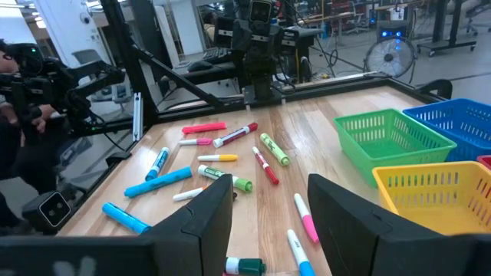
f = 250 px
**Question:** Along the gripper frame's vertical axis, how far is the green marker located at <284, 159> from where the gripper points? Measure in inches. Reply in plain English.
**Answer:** Move 5.2 inches down.

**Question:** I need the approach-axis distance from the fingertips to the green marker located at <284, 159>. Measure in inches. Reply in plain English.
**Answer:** Approx. 12.1 inches.

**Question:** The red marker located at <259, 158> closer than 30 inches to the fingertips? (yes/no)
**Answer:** Yes.

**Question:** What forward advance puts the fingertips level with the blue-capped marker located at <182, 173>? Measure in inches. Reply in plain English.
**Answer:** That'd be 12.2 inches.

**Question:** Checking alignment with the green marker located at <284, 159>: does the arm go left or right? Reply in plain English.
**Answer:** Looks like right.

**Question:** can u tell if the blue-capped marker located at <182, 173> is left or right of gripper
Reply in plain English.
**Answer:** The answer is left.

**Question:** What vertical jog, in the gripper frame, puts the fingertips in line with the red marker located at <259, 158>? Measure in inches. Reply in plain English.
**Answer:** It's 5.5 inches down in the gripper's frame.

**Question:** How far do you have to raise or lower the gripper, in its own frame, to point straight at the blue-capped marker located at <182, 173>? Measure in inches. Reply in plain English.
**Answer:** Go 6.4 inches down.

